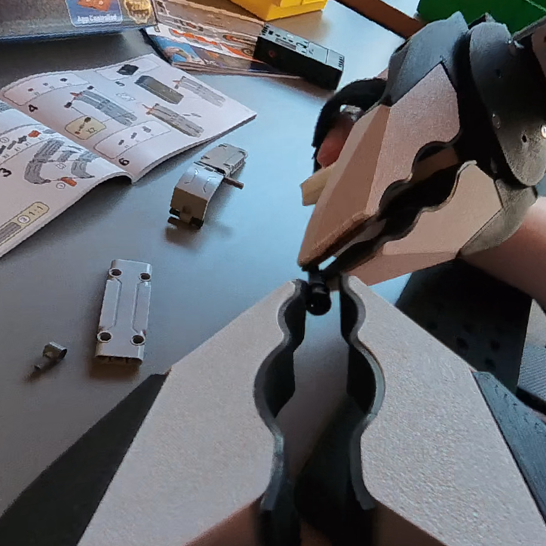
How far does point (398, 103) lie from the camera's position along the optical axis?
6.84 inches

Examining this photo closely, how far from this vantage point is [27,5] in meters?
0.42

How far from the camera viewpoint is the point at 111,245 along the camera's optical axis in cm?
32.2

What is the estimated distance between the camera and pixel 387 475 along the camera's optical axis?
0.229ft

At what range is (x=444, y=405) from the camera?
0.08m

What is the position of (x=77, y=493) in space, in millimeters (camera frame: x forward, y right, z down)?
(73, -29, 34)

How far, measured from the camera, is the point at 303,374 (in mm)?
284

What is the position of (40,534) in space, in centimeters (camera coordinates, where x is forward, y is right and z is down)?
(6.7, -3.2, 3.7)

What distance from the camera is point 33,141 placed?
348 millimetres

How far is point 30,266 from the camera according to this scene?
0.964 ft

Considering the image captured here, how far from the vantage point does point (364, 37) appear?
0.82 meters

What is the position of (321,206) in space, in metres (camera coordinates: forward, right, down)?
(0.160, 0.017, -0.020)
